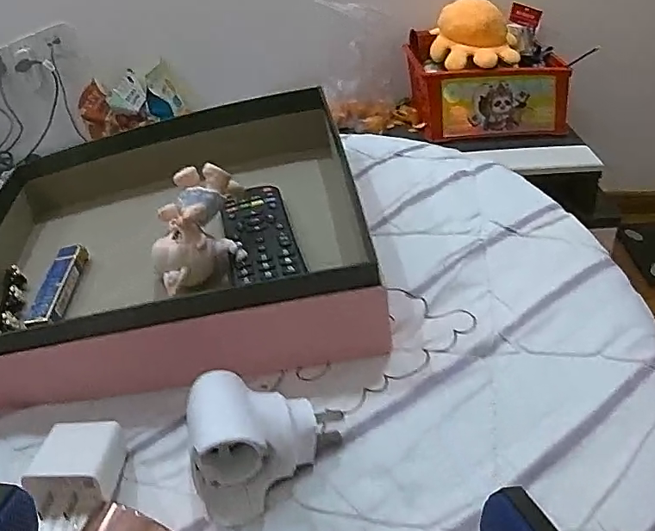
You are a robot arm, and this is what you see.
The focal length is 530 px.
[INFO] depth of the orange plush seen at (474, 27): 38.5 inches
[INFO] the pig doll seen at (193, 247) observed depth: 12.2 inches
[INFO] the white charger cube seen at (81, 462) depth from viewpoint: 8.2 inches
[INFO] the black remote seen at (266, 247) depth (from camera): 12.9 inches
[INFO] camera proximity the surface at (220, 257) vs the white plug adapter seen at (240, 449): the white plug adapter seen at (240, 449)
[INFO] d(the pig doll seen at (193, 247), the orange plush seen at (474, 27)): 35.8 inches
[INFO] d(the black remote seen at (266, 247), the surface at (220, 257)): 1.2 inches
